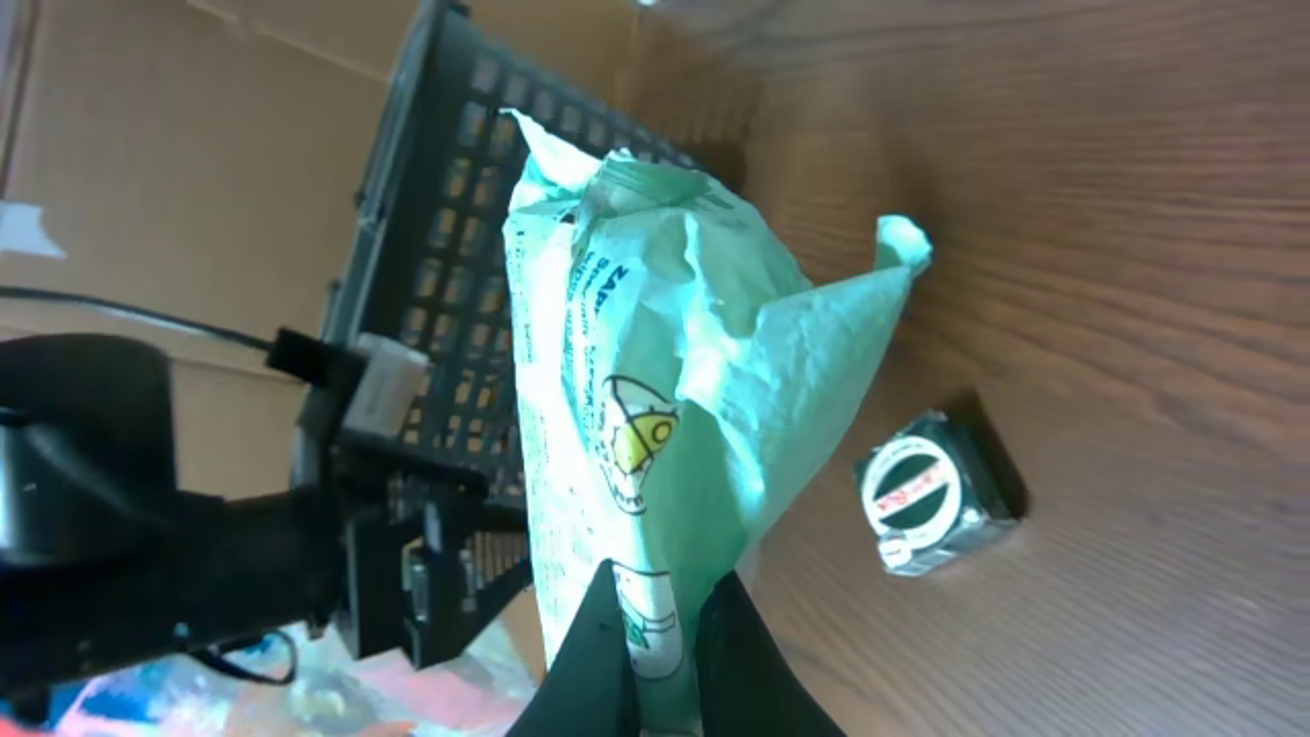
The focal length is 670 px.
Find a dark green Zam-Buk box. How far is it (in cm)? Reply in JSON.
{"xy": [944, 494], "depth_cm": 31.6}
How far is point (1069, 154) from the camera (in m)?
0.326
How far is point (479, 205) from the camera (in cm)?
46.3
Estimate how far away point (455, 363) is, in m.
0.487
